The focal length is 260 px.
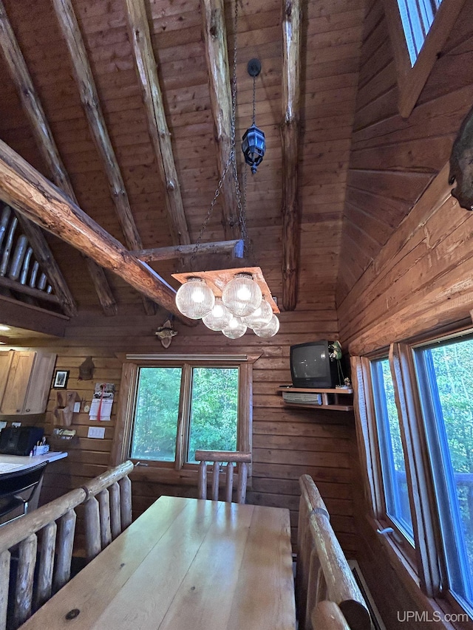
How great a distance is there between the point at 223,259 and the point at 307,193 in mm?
1719

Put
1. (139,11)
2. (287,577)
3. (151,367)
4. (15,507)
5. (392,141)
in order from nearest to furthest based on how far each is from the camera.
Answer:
(287,577), (392,141), (139,11), (15,507), (151,367)

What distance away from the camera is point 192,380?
11.8ft

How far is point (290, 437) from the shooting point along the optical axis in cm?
311

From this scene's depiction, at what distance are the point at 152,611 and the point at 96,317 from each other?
11.9 feet

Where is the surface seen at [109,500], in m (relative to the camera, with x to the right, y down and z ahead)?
(-0.85, 1.24, 1.77)

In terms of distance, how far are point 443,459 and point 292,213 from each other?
218 centimetres

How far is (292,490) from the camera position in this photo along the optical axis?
9.77ft

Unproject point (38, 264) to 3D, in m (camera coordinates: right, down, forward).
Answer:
(-2.67, -0.68, 3.56)

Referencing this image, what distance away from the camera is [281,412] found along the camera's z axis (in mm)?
3197

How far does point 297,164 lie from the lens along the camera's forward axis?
7.75 feet

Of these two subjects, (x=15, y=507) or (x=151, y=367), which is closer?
(x=15, y=507)

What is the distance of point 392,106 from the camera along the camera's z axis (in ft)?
5.12

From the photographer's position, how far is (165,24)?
2.15 meters

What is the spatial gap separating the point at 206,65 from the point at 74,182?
1.85 meters

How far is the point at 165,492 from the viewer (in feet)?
10.4

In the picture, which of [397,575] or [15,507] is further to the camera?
[15,507]

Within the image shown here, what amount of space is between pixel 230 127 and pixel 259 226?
95 centimetres

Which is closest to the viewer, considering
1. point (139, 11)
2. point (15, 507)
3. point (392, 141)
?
point (392, 141)

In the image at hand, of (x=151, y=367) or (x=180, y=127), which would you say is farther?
(x=151, y=367)

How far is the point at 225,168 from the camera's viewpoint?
2.47 meters

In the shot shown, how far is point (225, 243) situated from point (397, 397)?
1541mm

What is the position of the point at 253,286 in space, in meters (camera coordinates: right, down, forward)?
(0.08, -0.14, 1.29)
